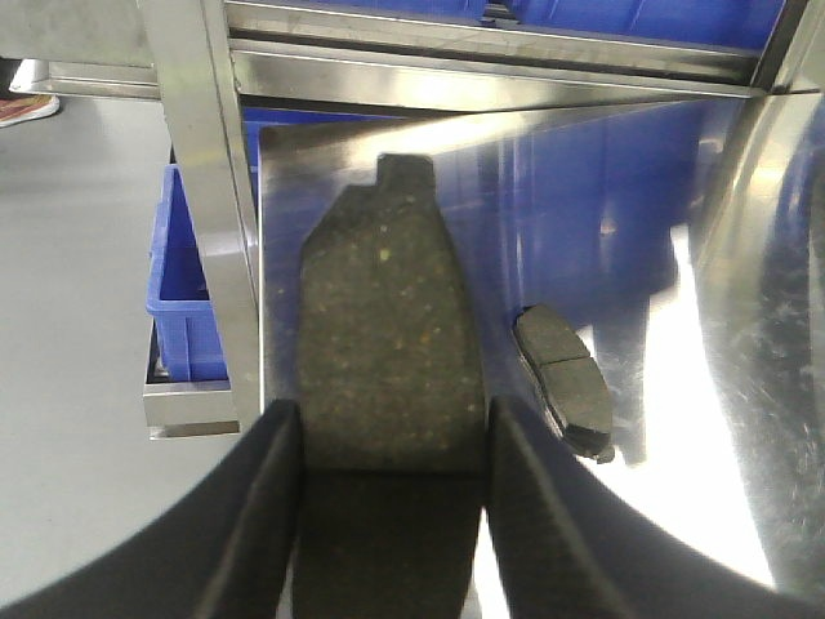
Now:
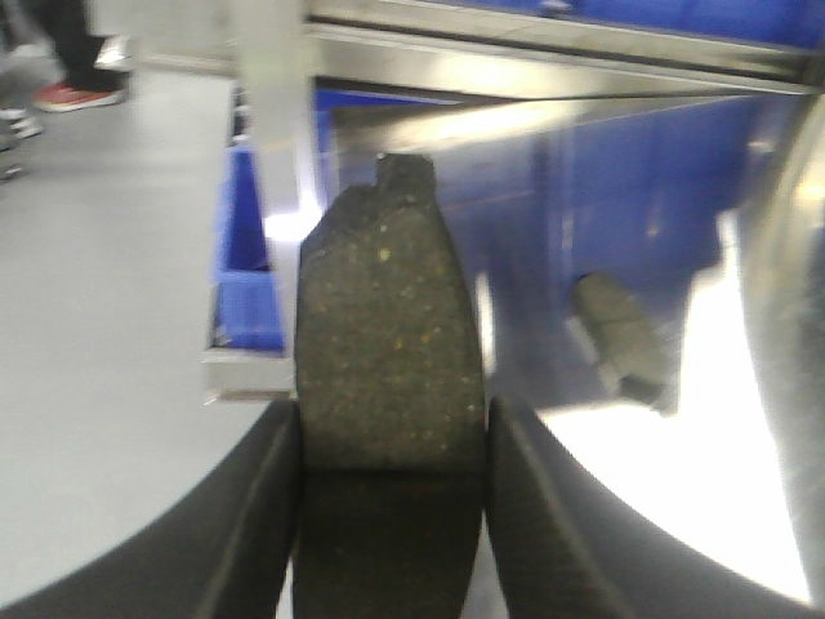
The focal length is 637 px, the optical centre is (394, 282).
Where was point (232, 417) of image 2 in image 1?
[182, 451]
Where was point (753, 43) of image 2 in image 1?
[699, 46]
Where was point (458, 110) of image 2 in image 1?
[397, 125]
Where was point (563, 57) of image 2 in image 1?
[506, 67]
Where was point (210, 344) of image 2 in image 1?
[148, 379]
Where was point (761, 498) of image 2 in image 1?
[728, 548]
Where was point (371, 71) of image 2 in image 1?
[304, 88]
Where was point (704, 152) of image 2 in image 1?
[652, 163]
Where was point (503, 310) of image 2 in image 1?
hidden
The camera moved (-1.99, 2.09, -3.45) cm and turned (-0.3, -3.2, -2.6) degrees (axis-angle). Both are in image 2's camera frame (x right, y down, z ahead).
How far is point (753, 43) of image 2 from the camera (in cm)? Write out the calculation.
In image 1: (699, 46)
Lens distortion: small
Corrected for the turn = (699, 46) rotated by (0.3, 3.2, 2.6) degrees = (756, 51)
Shift in y = 51 - 43 = 8 px, too small to triangulate
Depth by eye ≈ 71.1 cm
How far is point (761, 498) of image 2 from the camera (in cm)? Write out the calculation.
In image 1: (728, 548)
Lens distortion: small
Corrected for the turn = (728, 548) rotated by (0.3, 3.2, 2.6) degrees = (761, 568)
Shift in y = 568 - 498 = 70 px
Pixels from centre = 568 - 282 = 286 px
Depth = (focal length · move down - pixels from centre · move ahead) / shift = (637 · 2.09 - 286 · (-3.45)) / 70 = (1331.33 - (-986.7)) / 70 = 2318.03 / 70 = 33.1 cm
